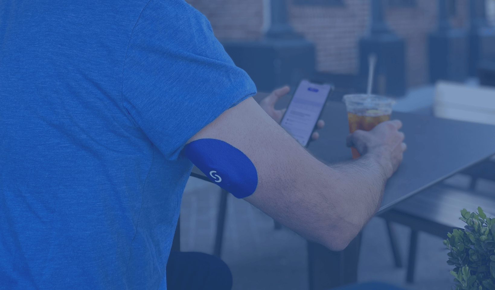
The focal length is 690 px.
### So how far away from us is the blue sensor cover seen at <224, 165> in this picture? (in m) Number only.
0.954

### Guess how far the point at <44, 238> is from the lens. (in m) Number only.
0.946

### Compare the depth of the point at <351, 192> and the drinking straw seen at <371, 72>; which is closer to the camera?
point at <351, 192>

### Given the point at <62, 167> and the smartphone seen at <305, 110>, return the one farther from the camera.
smartphone seen at <305, 110>

